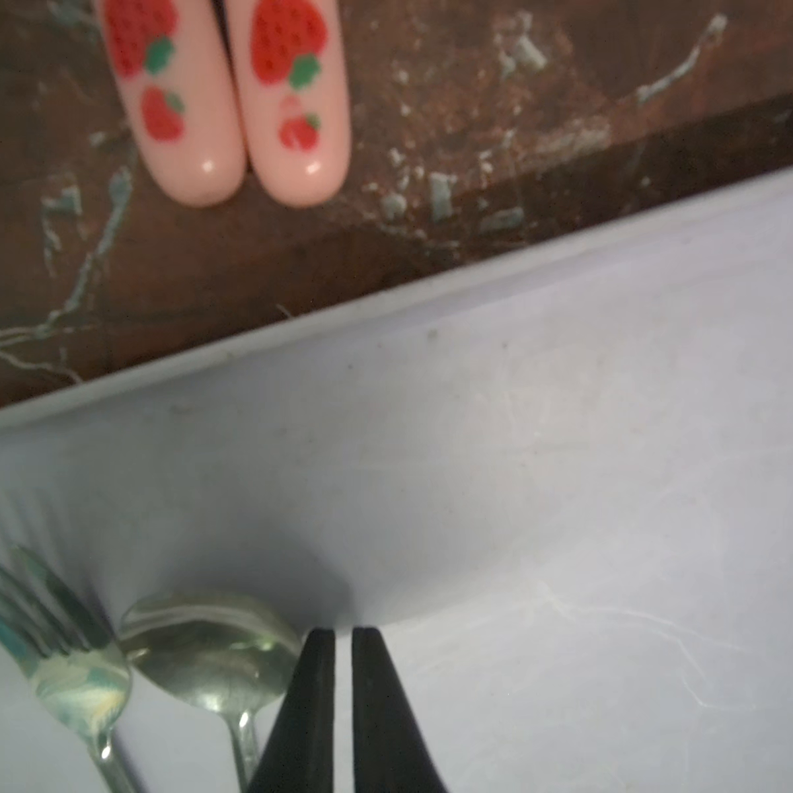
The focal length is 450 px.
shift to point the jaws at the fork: 6.6 cm to the left, 0.4 cm up
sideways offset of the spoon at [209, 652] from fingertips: 2.8 cm to the left
